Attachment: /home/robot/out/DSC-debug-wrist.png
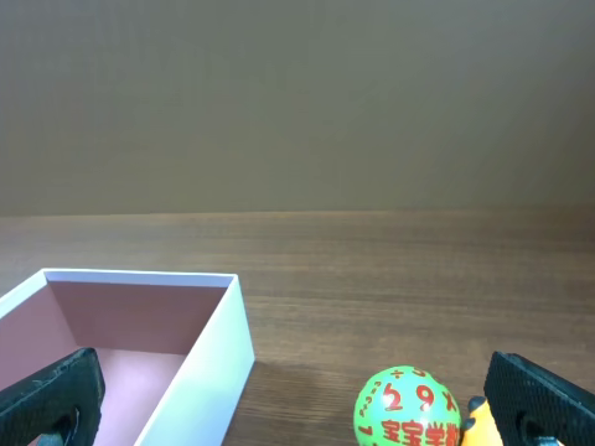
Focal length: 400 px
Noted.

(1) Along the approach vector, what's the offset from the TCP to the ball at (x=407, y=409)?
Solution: About 91 millimeters, forward only.
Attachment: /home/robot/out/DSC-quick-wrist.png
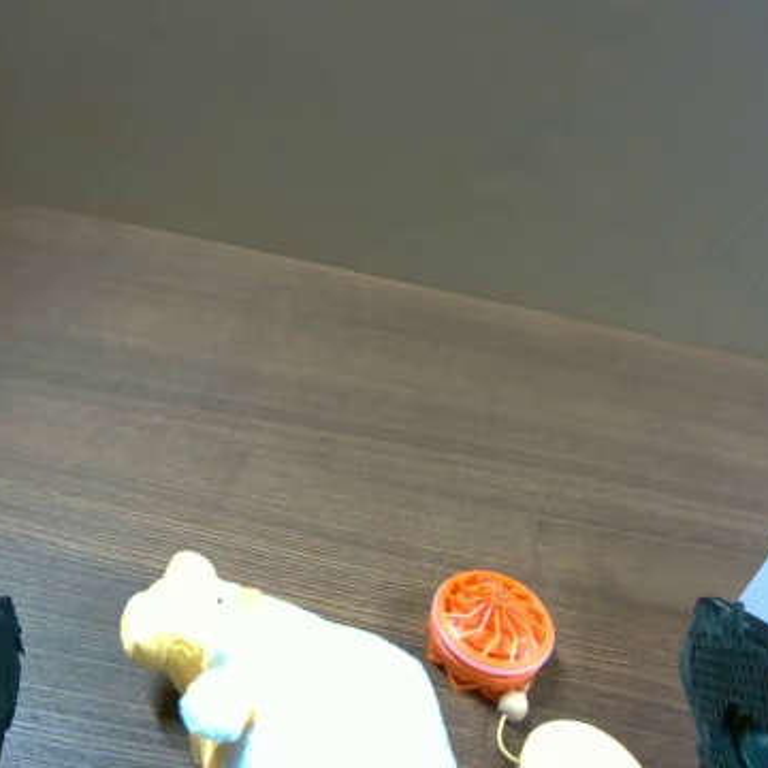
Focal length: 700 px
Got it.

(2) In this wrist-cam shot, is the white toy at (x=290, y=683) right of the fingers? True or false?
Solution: false
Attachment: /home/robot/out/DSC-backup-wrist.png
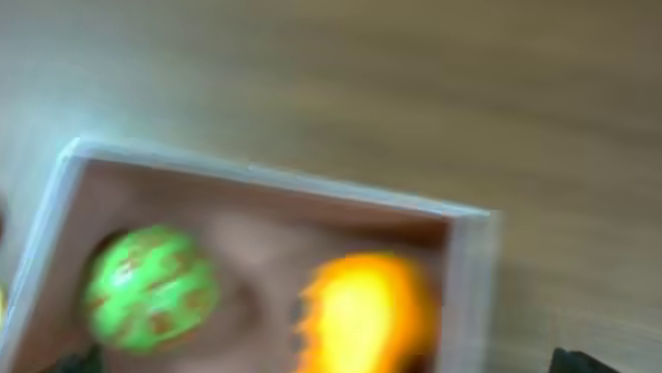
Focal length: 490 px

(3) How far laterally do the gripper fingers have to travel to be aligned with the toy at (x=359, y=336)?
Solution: Just about 8 millimeters to the right.
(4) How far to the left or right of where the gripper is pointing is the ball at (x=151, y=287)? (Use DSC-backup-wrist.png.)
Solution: For the ball at (x=151, y=287): 94 millimeters to the left.
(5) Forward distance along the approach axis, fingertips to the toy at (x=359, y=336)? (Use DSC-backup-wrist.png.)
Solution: Approximately 108 millimeters.
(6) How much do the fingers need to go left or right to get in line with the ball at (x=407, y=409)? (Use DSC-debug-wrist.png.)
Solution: Roughly 57 millimeters to the right for the ball at (x=407, y=409).
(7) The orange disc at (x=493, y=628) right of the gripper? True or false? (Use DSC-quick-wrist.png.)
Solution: true
